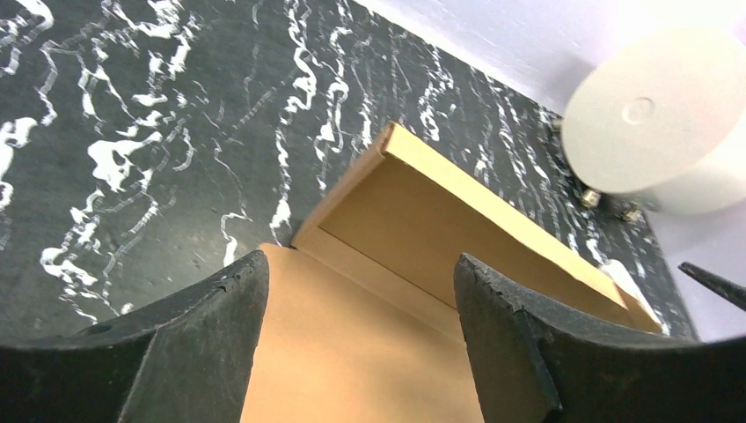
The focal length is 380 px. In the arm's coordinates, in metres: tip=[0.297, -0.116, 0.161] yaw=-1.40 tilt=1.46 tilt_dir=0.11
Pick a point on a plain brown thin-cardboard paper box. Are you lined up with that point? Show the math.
Plain brown thin-cardboard paper box: at (361, 360)
Where the gripper would land if lowered straight down: (249, 341)
Gap right in the image ≈ 0.088 m
Gap up in the image ≈ -0.004 m
Image right, in the arm's axes = (cos(yaw), sin(yaw)) = (cos(-1.40), sin(-1.40)) = (0.170, -0.985)
Image up, in the arm's axes = (-sin(yaw), cos(yaw)) = (0.985, 0.170)
Move = gap right × image right + gap up × image up = 0.088 × (0.170, -0.985) + (-0.004) × (0.985, 0.170) = (0.011, -0.087) m
Target = tip + move = (0.297, -0.116) + (0.011, -0.087) = (0.308, -0.203) m
Distance to move = √(0.011² + (-0.087)²) = 0.088 m
Lined up (within 0.02 m)? 0.088 ≥ 0.02, so no
